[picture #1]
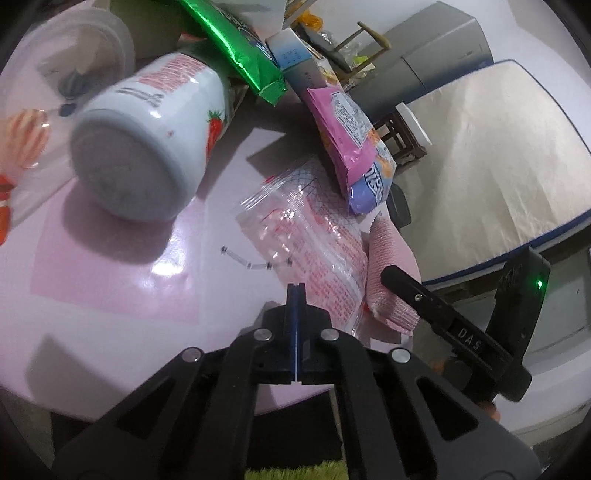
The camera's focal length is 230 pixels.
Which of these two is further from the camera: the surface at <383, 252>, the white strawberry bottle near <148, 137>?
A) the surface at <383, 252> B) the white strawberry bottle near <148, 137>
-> A
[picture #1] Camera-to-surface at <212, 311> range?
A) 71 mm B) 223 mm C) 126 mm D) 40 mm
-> C
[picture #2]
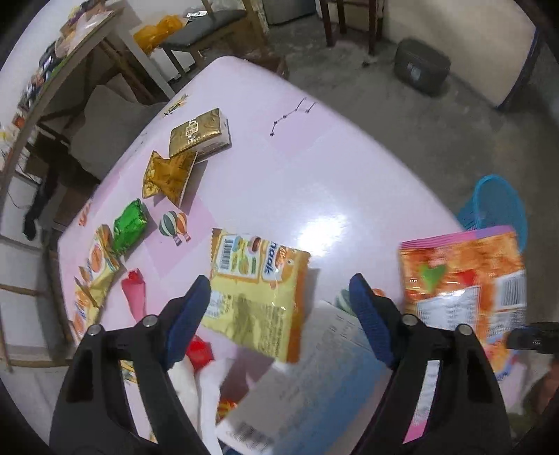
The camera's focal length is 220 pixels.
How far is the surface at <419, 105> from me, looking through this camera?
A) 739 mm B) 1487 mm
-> A
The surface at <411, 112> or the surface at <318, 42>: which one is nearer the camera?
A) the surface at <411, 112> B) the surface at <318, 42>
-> A
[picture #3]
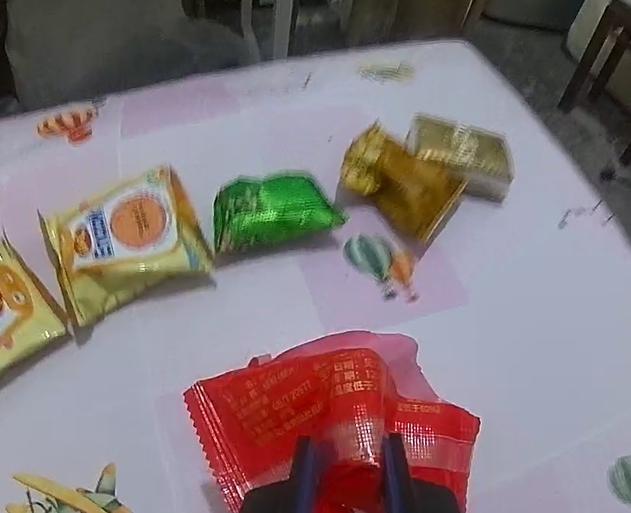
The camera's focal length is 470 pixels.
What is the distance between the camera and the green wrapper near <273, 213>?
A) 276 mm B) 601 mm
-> A
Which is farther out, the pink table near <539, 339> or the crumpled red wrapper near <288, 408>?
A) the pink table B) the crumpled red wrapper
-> A
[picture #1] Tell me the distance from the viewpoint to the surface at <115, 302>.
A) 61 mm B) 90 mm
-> B
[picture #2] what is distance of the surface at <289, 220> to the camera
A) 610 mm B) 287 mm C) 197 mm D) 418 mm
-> C
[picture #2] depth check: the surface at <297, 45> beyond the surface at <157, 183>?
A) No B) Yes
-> B
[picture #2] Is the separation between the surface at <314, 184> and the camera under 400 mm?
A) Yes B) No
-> A
